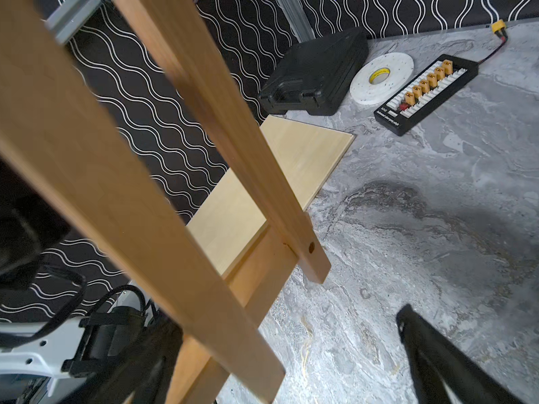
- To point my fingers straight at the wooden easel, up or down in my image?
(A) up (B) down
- A
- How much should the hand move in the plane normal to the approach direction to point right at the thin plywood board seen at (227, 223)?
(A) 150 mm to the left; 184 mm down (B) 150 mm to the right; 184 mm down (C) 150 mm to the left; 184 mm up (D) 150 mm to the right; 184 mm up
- A
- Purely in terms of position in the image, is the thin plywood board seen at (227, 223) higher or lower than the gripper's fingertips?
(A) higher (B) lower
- A
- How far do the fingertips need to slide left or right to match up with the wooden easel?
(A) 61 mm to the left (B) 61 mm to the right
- A
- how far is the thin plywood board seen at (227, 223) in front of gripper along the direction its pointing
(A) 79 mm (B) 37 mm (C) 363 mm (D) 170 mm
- C
